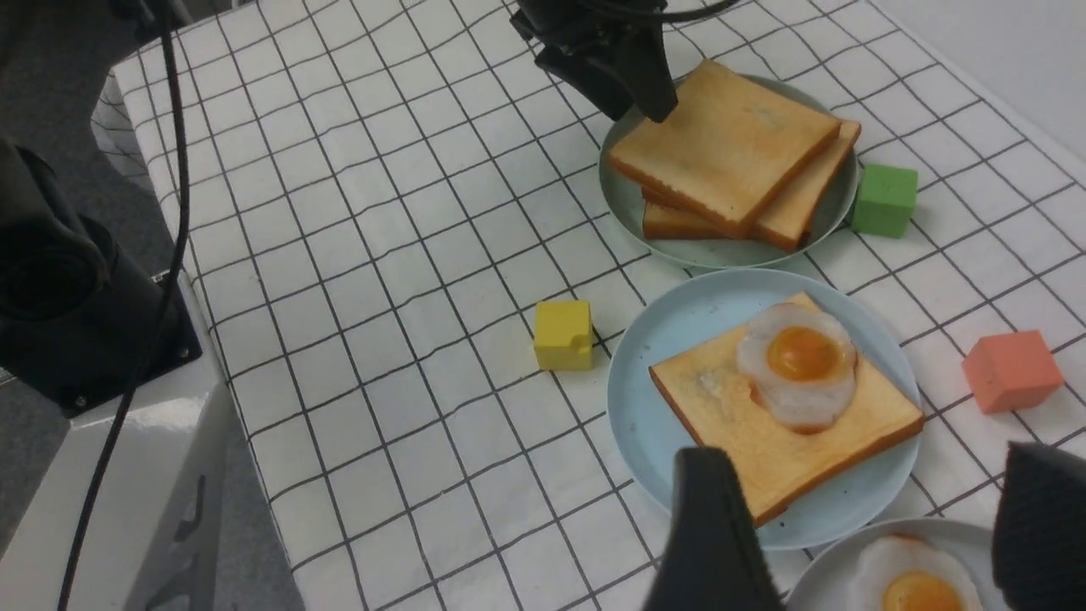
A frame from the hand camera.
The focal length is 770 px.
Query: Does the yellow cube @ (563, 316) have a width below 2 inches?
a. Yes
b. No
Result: a.
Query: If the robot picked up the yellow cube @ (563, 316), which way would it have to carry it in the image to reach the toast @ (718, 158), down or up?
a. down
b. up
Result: b.
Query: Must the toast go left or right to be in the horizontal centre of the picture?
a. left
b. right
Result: a.
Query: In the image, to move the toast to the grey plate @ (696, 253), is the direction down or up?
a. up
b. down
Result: b.
